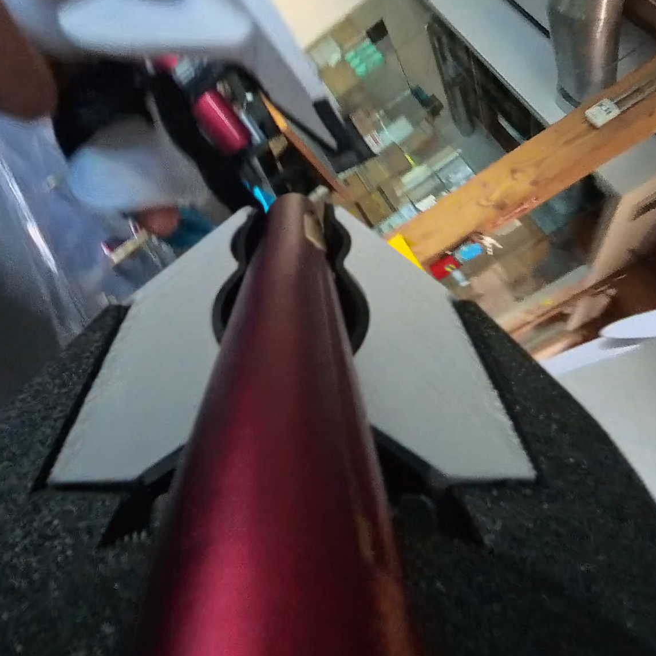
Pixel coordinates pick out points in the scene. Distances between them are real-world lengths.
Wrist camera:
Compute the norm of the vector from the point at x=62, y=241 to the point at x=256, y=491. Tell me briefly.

It's about 31.3 cm.

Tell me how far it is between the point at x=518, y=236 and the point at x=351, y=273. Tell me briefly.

Around 446.5 cm, point to point.

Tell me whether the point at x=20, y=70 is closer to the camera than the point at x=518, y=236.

yes

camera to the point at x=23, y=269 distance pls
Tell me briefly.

Looks like 25.5 cm.

